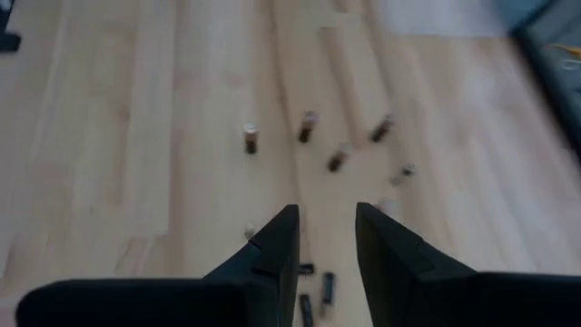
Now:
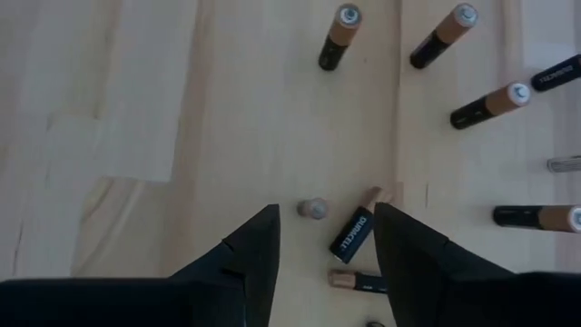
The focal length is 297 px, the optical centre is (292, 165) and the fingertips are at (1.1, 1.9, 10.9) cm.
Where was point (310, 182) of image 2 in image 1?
[250, 218]
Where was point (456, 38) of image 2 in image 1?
[312, 126]
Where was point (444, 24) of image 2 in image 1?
[304, 121]
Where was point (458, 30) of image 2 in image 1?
[311, 123]
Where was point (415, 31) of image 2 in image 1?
[298, 122]
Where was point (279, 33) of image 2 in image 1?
[219, 138]
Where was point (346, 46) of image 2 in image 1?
[254, 140]
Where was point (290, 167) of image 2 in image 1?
[237, 211]
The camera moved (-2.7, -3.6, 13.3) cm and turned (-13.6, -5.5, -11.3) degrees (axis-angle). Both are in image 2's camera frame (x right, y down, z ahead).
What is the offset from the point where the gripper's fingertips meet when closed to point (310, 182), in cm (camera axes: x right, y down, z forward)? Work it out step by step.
Same point in image 1: (250, 218)
Lens distortion: small
Without the rotation = (250, 218) rotated by (13.6, 5.5, 11.3) degrees = (277, 141)
Parallax in y = 141 − 182 = -41 px
Pixels from centre = 141 − 165 = -24 px
Depth = (focal length × move down − pixels from centre × move ahead) ÷ parallax = (297 × (-3.6) − (-24) × 13.3) ÷ (-41) = (-1069.2 − (-319.2)) ÷ (-41) = -750 ÷ (-41) = 18.3 cm
Right of the camera = (x − centre x) × depth ÷ focal length = (310 − 292) × 18.3 ÷ 297 = 1.1 cm
Down from the camera = (y − centre y) × depth ÷ focal length = (182 − 165) × 18.3 ÷ 297 = 1.0 cm
Offset = (right, down, depth) − fingertips = (1.1, 1.0, 18.3) − (1.1, 1.9, 10.9) = (0.0, -0.9, 7.4) cm
If I closed now, would that point be between the fingertips? no
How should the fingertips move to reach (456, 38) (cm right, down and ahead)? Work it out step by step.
Same point in image 1: (312, 126)
Lens distortion: small
Without the rotation = (312, 126) rotated by (13.6, 5.5, 11.3) degrees = (358, 58)
Parallax in x = 358 − 456 = -98 px
Pixels from centre = 358 − 292 = 66 px
Depth = (focal length × move right − pixels from centre × move ahead) ÷ parallax = (297 × (-2.7) − 66 × 13.3) ÷ (-98) = (-801.9 − 877.8) ÷ (-98) = -1679.7 ÷ (-98) = 17.1 cm
Right of the camera = (x − centre x) × depth ÷ focal length = (456 − 292) × 17.1 ÷ 297 = 9.4 cm
Down from the camera = (y − centre y) × depth ÷ focal length = (38 − 165) × 17.1 ÷ 297 = -7.3 cm
Offset = (right, down, depth) − fingertips = (9.4, -7.3, 17.1) − (1.1, 1.9, 10.9) = (8.3, -9.2, 6.2) cm
If I closed now, would that point be between the fingertips? no
